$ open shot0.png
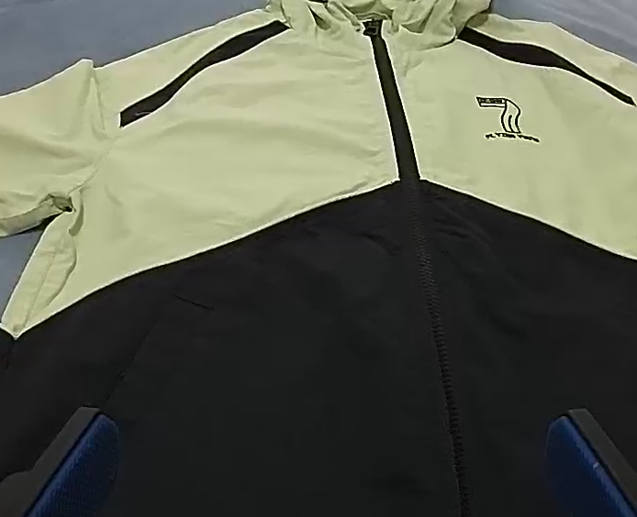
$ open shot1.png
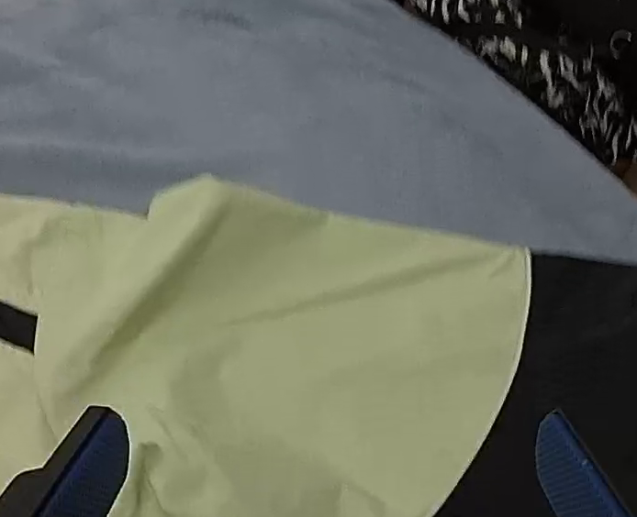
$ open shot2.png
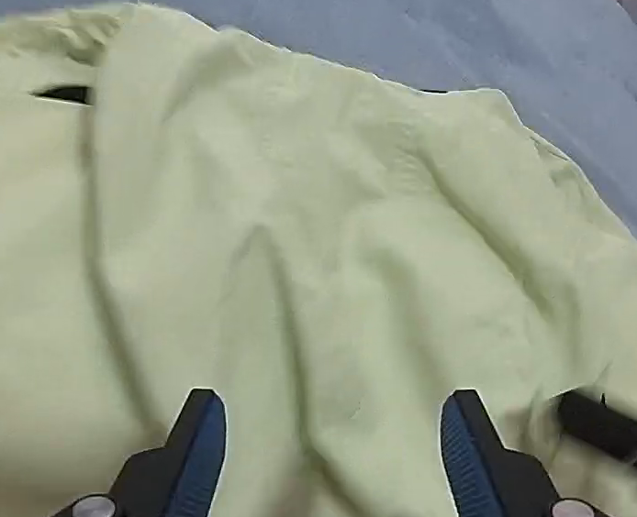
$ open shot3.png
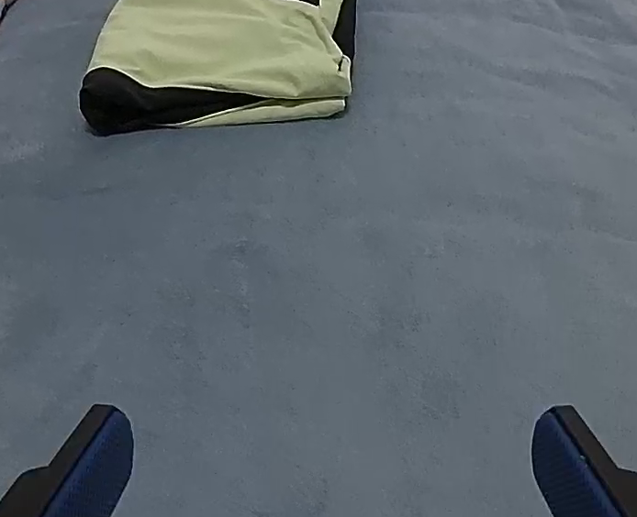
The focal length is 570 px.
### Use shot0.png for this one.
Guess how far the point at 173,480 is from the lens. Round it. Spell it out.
twenty-four centimetres

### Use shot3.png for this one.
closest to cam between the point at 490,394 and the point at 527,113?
the point at 490,394

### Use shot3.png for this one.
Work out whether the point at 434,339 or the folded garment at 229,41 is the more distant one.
the folded garment at 229,41

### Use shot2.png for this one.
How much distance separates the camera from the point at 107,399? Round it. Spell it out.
fifteen centimetres

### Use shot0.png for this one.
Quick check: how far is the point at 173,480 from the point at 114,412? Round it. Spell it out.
five centimetres

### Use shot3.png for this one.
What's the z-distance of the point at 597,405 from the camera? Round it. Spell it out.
twenty-nine centimetres

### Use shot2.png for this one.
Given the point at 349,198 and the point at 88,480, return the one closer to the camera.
the point at 88,480

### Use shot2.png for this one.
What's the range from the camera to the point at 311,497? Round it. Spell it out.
sixteen centimetres

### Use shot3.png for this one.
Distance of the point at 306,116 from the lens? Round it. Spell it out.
forty-nine centimetres

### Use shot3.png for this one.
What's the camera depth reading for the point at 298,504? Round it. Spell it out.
twenty-seven centimetres

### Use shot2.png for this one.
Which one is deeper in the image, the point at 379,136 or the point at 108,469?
the point at 379,136

